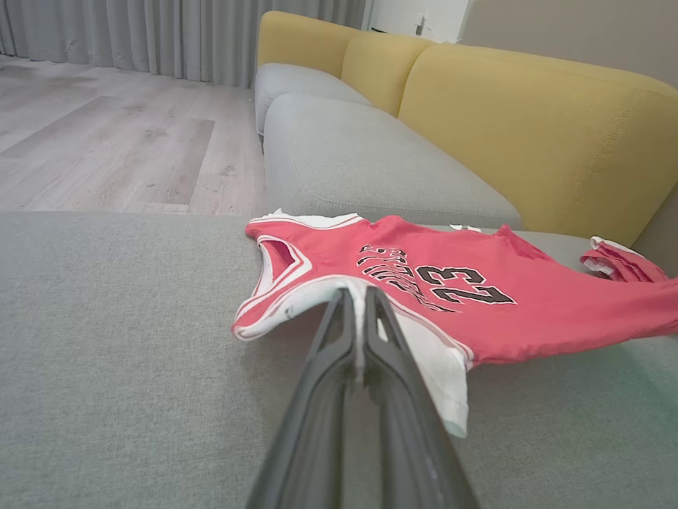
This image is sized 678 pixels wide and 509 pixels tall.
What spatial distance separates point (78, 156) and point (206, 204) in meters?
0.647

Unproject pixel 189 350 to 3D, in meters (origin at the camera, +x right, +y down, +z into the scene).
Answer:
(-0.112, 0.072, 0.262)

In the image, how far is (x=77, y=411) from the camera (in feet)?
0.694

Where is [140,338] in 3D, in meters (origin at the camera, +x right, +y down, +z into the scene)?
(-0.150, 0.064, 0.264)

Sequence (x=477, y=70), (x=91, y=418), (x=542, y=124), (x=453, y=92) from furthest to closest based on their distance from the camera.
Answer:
(x=453, y=92) > (x=477, y=70) > (x=542, y=124) > (x=91, y=418)

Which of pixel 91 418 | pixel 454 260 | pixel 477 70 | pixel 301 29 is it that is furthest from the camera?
pixel 301 29

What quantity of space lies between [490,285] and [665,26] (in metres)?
1.039

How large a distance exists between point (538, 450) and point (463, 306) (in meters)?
0.131

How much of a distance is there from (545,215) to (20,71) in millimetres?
3494

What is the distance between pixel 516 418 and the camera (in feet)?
0.844

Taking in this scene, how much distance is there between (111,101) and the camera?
222.5cm

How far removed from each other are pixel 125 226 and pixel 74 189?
3.456ft

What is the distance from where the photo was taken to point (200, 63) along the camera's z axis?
3275mm

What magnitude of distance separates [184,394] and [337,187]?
0.530 metres

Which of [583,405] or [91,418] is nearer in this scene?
[91,418]

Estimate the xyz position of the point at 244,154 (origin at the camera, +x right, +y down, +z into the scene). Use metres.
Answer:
(-0.484, -0.511, 1.811)

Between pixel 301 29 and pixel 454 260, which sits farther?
pixel 301 29

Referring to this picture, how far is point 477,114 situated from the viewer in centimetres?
108.6

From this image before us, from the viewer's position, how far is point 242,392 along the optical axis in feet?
0.786

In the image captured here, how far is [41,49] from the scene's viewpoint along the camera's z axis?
2.960m

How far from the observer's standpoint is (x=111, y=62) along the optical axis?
3136mm

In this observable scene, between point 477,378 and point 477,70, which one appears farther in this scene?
point 477,70

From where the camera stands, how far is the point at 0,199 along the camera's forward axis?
42.56 inches
